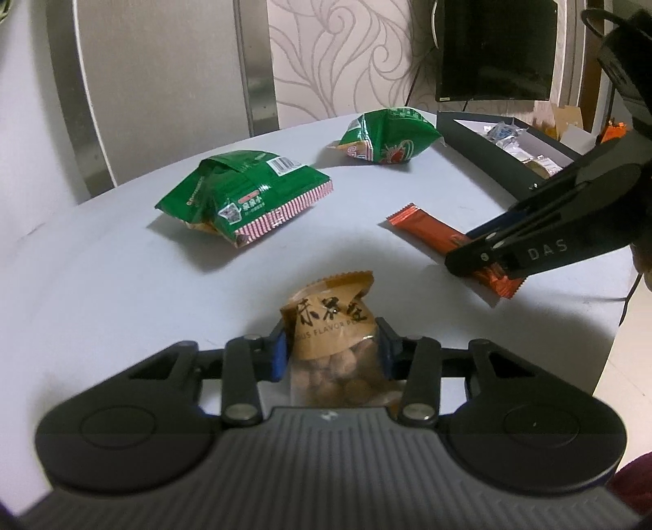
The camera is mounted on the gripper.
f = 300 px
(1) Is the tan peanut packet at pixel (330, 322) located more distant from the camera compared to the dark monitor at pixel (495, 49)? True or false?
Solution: False.
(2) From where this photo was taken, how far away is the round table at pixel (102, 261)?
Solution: 23.2 cm from the camera.
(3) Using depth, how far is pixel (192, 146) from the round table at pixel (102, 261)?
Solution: ~32.4 cm
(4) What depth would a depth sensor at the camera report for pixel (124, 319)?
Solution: Approximately 18.0 cm.
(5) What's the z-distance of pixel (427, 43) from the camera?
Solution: 66.7 cm or so.
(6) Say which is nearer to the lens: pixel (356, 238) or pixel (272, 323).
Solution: Pixel (272, 323) is closest.
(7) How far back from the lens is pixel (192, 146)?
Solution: It's about 48.5 cm away.
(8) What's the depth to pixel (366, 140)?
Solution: Maybe 32.5 cm.
